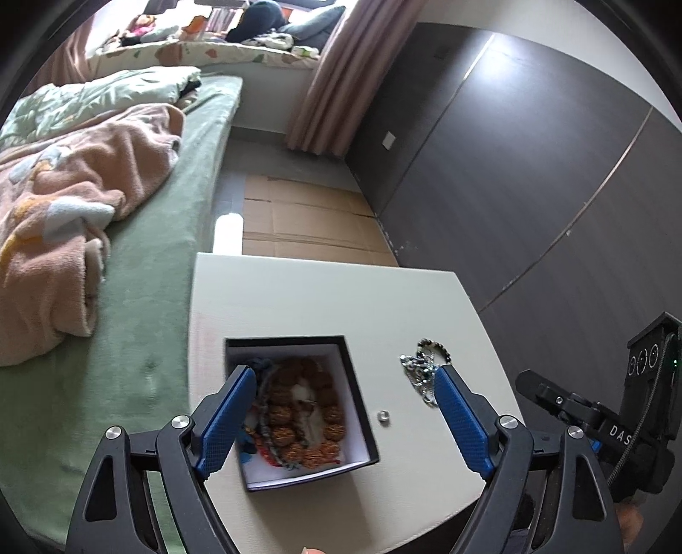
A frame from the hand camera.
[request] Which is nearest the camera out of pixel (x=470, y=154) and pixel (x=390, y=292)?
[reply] pixel (x=390, y=292)
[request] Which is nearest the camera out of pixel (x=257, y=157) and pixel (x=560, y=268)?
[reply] pixel (x=560, y=268)
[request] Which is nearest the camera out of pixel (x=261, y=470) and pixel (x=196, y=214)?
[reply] pixel (x=261, y=470)
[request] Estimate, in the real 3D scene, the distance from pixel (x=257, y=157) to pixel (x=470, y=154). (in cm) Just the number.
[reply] 114.7
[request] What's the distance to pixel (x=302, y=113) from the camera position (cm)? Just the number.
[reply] 123.4
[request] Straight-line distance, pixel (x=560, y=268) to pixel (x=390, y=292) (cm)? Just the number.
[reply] 54.8
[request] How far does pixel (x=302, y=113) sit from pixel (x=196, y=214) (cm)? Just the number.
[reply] 129.1
